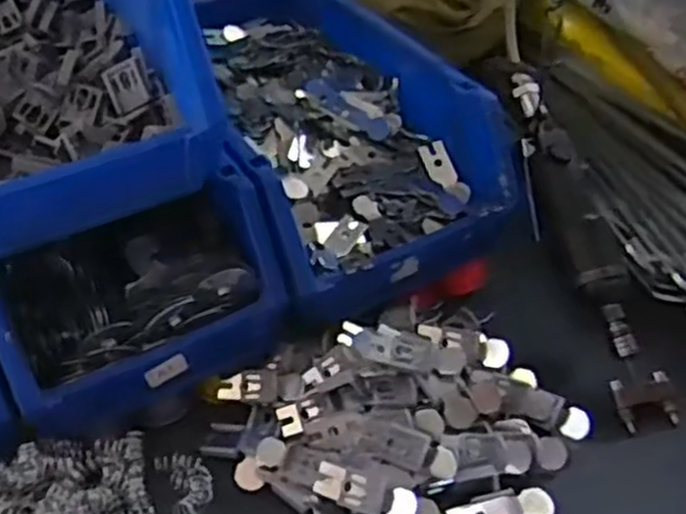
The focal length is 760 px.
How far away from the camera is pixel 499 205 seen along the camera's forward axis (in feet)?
1.971

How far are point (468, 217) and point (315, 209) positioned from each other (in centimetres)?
11.8

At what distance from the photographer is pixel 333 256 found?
0.569 meters

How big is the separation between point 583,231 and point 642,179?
0.161 metres

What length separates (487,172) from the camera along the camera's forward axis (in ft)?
2.007

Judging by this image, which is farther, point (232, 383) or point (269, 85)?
point (269, 85)

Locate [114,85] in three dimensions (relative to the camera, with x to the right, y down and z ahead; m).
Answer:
(-0.148, -0.110, 0.468)

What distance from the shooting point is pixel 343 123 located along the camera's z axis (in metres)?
0.666

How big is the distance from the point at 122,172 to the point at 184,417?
0.661 ft

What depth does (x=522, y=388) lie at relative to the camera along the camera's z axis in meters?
0.541

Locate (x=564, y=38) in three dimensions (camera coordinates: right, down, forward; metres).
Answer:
(0.239, -0.243, 0.881)

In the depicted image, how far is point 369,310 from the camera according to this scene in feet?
1.923

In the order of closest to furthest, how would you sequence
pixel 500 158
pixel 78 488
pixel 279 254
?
pixel 78 488, pixel 279 254, pixel 500 158

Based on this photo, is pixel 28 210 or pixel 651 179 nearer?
pixel 28 210

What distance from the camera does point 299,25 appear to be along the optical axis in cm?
74.7

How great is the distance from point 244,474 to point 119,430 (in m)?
0.100

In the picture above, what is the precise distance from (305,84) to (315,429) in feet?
1.069

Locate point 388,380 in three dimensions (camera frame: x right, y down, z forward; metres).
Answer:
(0.028, 0.085, 0.534)

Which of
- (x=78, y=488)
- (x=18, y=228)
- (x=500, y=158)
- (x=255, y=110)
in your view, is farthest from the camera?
(x=255, y=110)

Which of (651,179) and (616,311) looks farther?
(651,179)

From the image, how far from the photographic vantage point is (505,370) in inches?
21.58

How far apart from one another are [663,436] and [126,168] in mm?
399

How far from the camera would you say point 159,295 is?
0.505 metres
